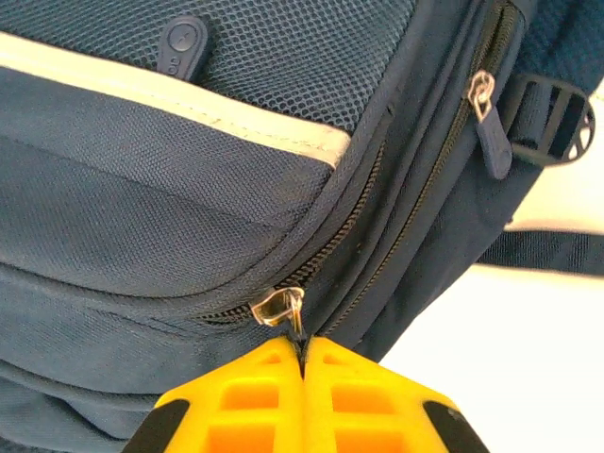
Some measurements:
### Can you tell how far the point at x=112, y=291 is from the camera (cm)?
8.8 cm

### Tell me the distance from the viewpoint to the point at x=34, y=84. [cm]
8.4 cm

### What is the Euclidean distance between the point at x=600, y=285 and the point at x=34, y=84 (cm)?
26.8 cm

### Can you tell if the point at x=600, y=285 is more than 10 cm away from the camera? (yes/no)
Yes

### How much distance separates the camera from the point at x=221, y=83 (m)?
0.083 m

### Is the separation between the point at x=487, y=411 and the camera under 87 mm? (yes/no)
No

